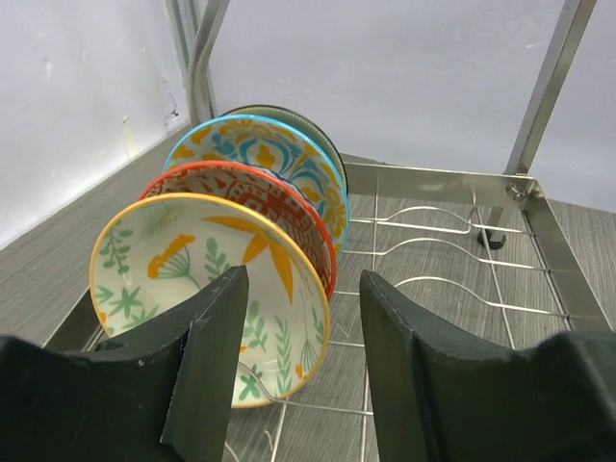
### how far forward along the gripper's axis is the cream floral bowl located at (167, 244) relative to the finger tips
Close to 4 centimetres.

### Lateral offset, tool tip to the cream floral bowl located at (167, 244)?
Something like 8 centimetres to the left.

